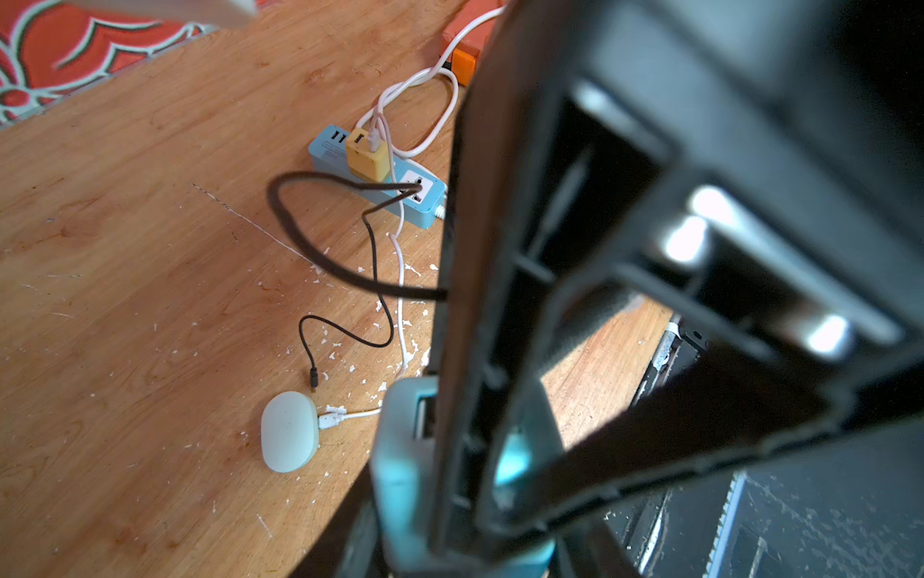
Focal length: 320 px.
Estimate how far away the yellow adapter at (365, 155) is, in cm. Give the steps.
True size ≈ 4.4 cm
Opposite edges: (347, 155), (389, 155)
Size in the image = 389 - 347 = 42 px
Depth = focal length × true size / size in the image = 320 × 4.4 / 42 = 33.5 cm
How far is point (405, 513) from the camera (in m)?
0.067
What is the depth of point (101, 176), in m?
0.355
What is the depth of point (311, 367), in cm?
31.3
